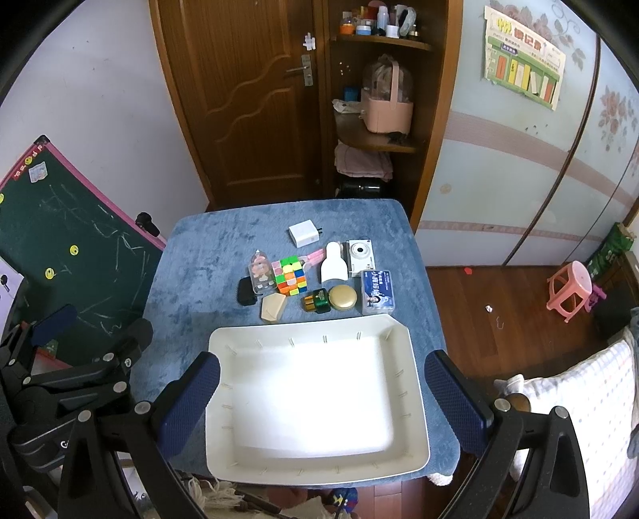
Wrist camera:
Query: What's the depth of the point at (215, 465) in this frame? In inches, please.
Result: The point at (215, 465) sits about 10.3 inches away.
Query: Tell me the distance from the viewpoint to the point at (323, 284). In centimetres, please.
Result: That's 50.2 centimetres.
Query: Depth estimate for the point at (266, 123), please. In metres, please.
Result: 1.164 metres or so.
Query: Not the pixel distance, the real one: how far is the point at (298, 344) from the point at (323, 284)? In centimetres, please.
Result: Close to 13.6 centimetres.
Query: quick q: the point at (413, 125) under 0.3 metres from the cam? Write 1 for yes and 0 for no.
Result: 0
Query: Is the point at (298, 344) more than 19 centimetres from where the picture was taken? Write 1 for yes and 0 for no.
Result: 1
